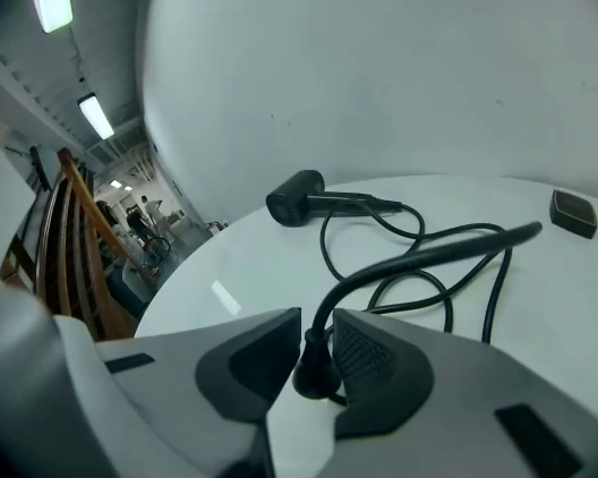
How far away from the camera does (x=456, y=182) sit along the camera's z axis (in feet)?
0.681

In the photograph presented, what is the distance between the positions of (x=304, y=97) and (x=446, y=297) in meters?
0.441

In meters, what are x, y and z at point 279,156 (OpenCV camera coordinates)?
(-0.066, -0.260, 0.508)

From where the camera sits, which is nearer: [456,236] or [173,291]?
[456,236]

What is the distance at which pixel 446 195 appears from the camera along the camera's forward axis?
0.657 feet

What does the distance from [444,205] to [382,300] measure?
0.172 metres

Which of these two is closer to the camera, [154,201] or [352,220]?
[352,220]

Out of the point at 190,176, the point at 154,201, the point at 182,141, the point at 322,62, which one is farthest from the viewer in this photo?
the point at 154,201

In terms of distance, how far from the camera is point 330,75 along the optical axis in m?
0.247

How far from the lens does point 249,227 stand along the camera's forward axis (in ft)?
1.297

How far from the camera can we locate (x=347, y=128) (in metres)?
0.309

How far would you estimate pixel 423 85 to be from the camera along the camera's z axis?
0.167 metres

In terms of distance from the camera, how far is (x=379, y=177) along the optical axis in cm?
33.3

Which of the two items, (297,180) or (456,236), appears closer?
(456,236)

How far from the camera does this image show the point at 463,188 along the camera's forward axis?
19.2 cm

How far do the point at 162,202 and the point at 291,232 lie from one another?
15.615ft

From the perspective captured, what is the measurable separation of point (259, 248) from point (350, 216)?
6.51 inches

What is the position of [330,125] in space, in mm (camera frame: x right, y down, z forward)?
(66, -252, 327)

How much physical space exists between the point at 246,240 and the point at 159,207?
15.197 ft

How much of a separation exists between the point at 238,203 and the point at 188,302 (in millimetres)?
825

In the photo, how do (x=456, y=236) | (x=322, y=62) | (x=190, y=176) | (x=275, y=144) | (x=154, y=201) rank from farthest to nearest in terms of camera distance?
(x=154, y=201), (x=190, y=176), (x=275, y=144), (x=322, y=62), (x=456, y=236)

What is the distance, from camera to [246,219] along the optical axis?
44.0 cm

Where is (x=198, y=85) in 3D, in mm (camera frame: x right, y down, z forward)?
(-446, -637, 514)
